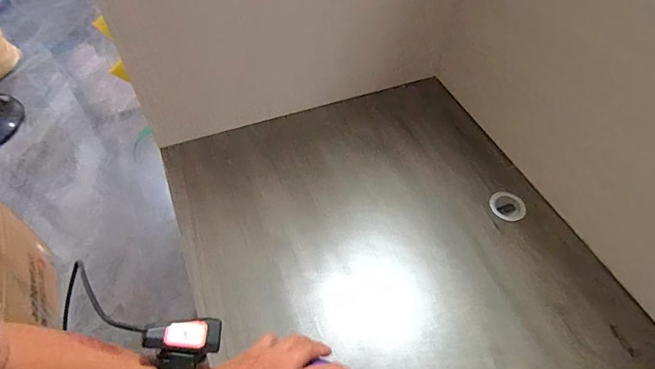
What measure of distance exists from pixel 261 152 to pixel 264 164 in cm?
2.7

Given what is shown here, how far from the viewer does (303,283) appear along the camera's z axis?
24.09 inches

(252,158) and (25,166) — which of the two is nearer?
(252,158)

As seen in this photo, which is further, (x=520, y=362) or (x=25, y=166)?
(x=25, y=166)

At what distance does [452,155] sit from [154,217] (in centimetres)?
113.9

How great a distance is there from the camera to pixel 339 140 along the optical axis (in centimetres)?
77.5

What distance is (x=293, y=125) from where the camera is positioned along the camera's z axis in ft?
2.600

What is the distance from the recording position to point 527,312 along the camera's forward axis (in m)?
0.583

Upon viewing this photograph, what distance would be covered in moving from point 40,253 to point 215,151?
85.8 cm

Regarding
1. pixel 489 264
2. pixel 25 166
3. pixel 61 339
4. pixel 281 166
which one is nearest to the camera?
pixel 61 339

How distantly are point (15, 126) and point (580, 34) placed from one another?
6.924 ft

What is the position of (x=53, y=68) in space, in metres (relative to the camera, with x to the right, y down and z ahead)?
(-1.309, -0.555, 1.988)

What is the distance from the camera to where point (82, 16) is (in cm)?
234.6

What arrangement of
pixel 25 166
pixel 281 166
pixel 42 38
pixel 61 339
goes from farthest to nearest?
pixel 42 38 > pixel 25 166 > pixel 281 166 > pixel 61 339

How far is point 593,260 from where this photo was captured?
2.120 ft

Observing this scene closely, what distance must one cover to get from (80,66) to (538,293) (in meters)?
2.251

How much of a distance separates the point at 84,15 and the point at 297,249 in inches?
94.22

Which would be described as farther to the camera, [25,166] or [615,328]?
[25,166]

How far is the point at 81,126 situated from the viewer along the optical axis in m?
1.831

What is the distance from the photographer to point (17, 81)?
1930 mm

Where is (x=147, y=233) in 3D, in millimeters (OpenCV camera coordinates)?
(-628, 170, 1456)

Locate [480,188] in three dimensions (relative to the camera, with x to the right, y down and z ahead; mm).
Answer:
(261, 7, 708)

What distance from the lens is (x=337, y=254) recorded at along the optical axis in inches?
25.12
